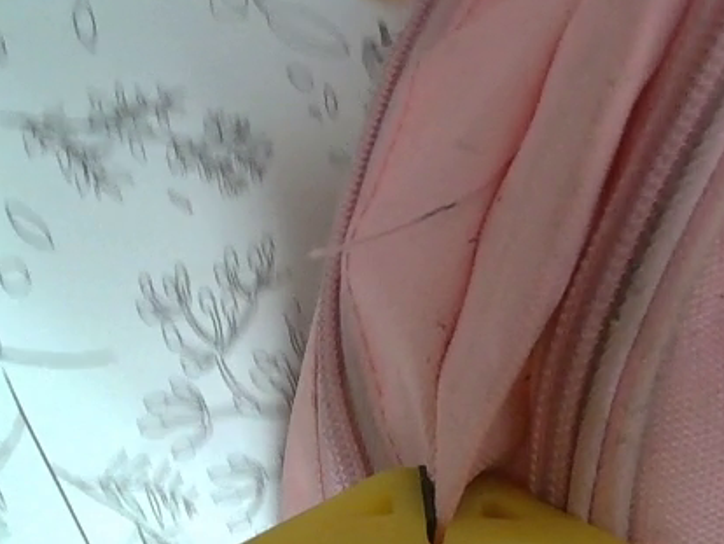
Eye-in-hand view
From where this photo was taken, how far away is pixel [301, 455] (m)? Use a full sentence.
In camera coordinates, pixel [301, 455] has a depth of 0.160m.
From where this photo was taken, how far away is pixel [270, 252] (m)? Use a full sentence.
From where the picture was taken, pixel [270, 252] is about 0.166m away.
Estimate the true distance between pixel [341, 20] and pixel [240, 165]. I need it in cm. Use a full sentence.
A string stretched from pixel [341, 20] to pixel [240, 165] would measure 4.3cm.
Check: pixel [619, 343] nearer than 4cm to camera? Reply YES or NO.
NO
